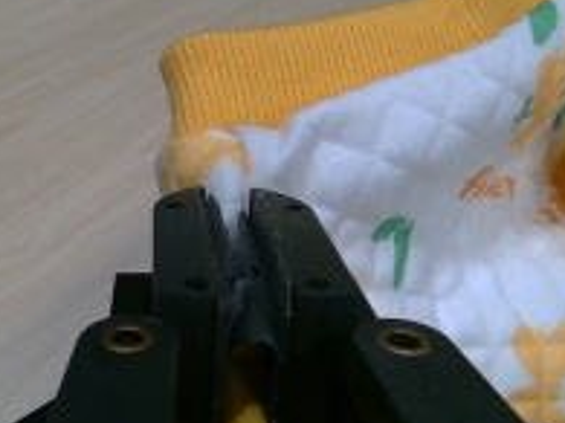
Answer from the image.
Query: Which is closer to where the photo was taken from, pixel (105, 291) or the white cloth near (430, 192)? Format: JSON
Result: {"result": "white cloth near (430, 192)"}
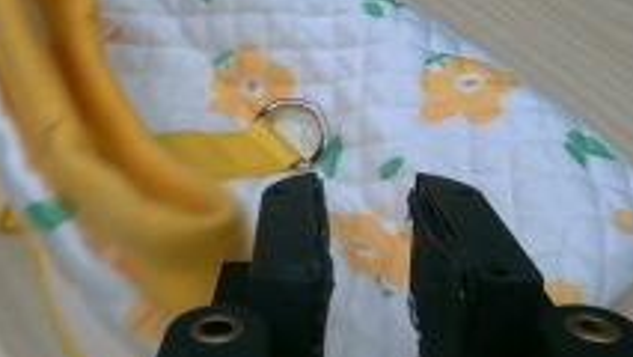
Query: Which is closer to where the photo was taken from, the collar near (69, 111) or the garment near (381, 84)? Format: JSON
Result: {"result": "collar"}
